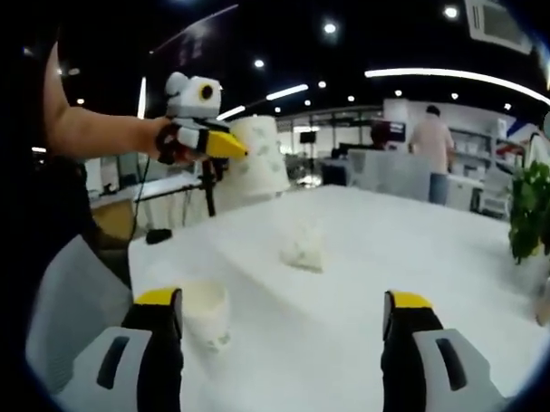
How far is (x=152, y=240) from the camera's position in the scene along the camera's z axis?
1.683 feet

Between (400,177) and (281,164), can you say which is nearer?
(281,164)

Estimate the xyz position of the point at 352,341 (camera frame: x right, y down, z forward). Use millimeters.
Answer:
(107, 192, 204)

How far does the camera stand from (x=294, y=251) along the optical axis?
15.33 inches

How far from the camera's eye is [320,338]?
22.1 centimetres

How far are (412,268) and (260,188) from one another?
39.3 centimetres

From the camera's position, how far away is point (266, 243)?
1.714 ft

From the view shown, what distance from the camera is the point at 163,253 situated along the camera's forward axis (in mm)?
464

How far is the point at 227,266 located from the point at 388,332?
1.286ft

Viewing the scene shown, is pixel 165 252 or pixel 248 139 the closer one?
pixel 248 139

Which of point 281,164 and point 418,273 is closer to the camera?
point 281,164

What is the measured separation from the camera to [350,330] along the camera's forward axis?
0.226 m

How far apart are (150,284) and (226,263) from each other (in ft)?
0.623

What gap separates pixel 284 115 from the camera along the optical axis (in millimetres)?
5957

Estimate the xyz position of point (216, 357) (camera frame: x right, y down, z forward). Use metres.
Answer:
(-0.082, 0.204, 0.190)

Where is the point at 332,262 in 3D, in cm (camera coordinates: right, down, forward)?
(13.3, 12.9, 41.4)

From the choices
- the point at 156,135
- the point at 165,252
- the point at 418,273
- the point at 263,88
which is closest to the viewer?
the point at 156,135

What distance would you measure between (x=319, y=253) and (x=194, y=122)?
324 mm

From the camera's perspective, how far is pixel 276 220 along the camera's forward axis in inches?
26.93

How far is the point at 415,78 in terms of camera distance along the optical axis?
2.818 m

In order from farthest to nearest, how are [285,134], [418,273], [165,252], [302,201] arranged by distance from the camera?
[285,134], [302,201], [165,252], [418,273]

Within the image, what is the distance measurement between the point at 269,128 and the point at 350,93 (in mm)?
5624

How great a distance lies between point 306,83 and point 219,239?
4606 millimetres
